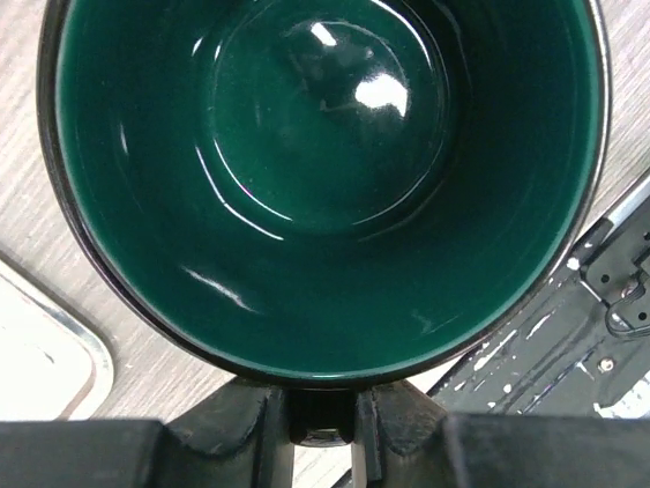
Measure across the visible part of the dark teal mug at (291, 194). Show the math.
True span ≈ 10.0 cm
Endpoints: (58, 194), (591, 194)
Apparent span = 591 - 58 = 533 px
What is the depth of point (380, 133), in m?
0.142
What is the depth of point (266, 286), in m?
0.126
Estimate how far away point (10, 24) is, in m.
0.321
